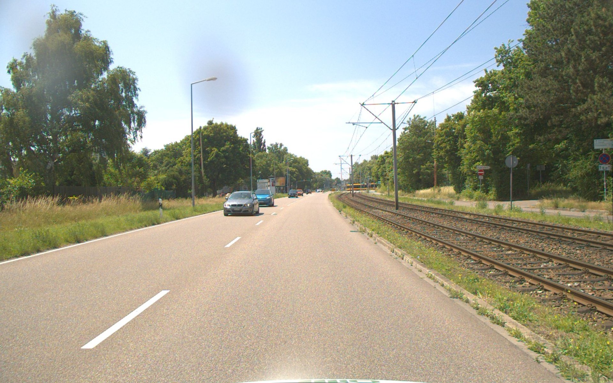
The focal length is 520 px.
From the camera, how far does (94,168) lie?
48.1 metres

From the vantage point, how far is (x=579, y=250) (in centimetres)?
1180

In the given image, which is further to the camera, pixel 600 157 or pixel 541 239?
pixel 600 157

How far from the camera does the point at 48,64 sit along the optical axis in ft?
124

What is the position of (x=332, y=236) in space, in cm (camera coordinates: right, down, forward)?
(71, 151, 1702)

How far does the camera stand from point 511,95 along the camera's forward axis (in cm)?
3870

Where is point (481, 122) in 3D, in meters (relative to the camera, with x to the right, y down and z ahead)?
(16.62, -6.16, 50.43)

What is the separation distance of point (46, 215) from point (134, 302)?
56.2 feet

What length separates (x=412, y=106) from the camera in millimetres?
36483

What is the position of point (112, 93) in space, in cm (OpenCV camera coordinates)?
(-1442, -655, 3744)

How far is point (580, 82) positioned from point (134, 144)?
3434cm

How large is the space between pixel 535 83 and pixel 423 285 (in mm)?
31290

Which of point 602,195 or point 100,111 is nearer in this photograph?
point 602,195

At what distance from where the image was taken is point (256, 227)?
20267mm

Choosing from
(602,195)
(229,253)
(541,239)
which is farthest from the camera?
(602,195)

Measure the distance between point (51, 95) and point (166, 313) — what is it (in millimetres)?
34136

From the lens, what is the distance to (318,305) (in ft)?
22.3

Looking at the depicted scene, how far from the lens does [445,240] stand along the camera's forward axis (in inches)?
556

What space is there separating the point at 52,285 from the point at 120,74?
33969 mm

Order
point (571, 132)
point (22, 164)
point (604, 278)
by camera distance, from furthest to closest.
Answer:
point (22, 164) > point (571, 132) > point (604, 278)

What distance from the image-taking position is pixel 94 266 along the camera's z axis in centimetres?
1029

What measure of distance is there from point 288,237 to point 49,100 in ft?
102
